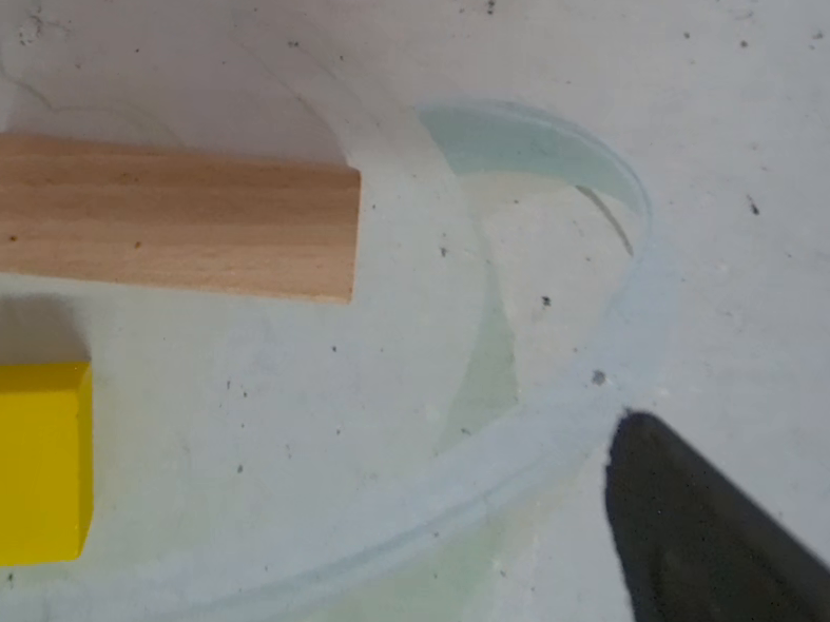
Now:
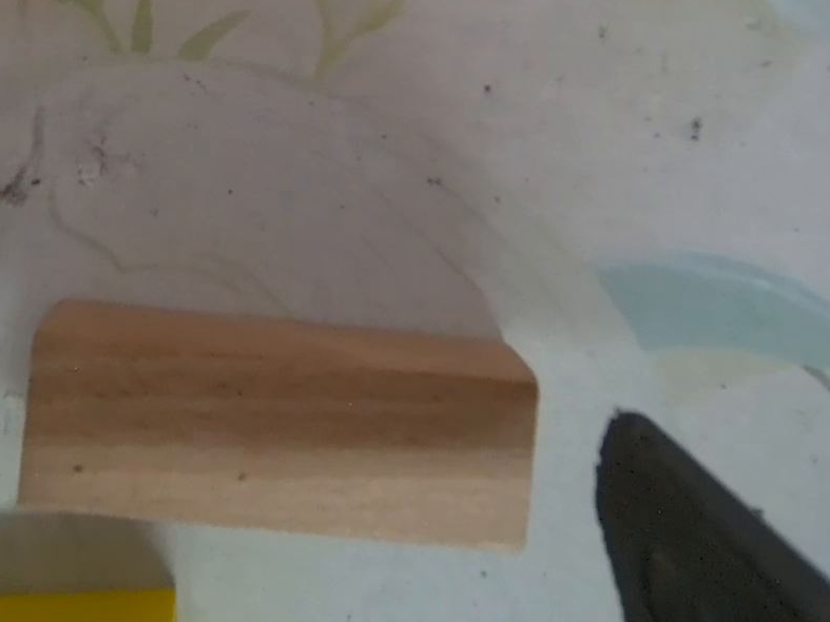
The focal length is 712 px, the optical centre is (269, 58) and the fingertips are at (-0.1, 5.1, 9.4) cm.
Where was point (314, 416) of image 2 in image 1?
[192, 198]
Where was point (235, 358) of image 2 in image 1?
[133, 155]
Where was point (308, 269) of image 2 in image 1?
[196, 110]
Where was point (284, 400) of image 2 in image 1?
[169, 186]
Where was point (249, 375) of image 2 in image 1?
[143, 167]
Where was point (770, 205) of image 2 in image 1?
[548, 63]
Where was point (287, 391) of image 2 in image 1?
[172, 179]
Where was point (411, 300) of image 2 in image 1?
[276, 134]
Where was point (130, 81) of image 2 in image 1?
out of view
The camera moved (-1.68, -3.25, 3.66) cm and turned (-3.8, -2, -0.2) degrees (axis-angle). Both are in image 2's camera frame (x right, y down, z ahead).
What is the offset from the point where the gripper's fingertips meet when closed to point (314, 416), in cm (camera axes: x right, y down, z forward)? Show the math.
Match in image 1: (192, 198)
Lens distortion: small
Without the rotation = (192, 198) rotated by (3.8, 2, 0.2) degrees = (217, 149)
Disparity in y = 149 - 416 = -267 px
Pixels from centre = 149 - 58 = 91 px
Depth = (focal length · move down - pixels from centre · move ahead) / disparity = (712 · (-3.25) - 91 · 3.66) / (-267) = (-2314 - 333.06) / (-267) = -2647.06 / (-267) = 9.9 cm
Right of the camera ≈ 0.6 cm
Down from the camera ≈ 4.7 cm
From the fingertips = (right, down, depth) - fingertips = (0.6, 4.7, 9.9) - (-0.1, 5.1, 9.4) = (0.7, -0.4, 0.5) cm
Would closing now pinch that exact spot? maybe
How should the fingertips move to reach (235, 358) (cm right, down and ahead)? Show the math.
Match in image 1: (133, 155)
Lens distortion: small
Without the rotation = (133, 155) rotated by (3.8, 2, 0.2) degrees = (159, 106)
Disparity in y = 106 - 358 = -252 px
Pixels from centre = 106 - 58 = 48 px
Depth = (focal length · move down - pixels from centre · move ahead) / disparity = (712 · (-3.25) - 48 · 3.66) / (-252) = (-2314 - 175.68) / (-252) = -2489.68 / (-252) = 9.9 cm
Right of the camera ≈ -0.5 cm
Down from the camera ≈ 3.9 cm
From the fingertips = (right, down, depth) - fingertips = (-0.5, 3.9, 9.9) - (-0.1, 5.1, 9.4) = (-0.4, -1.2, 0.5) cm
Would closing now pinch that exact spot? maybe
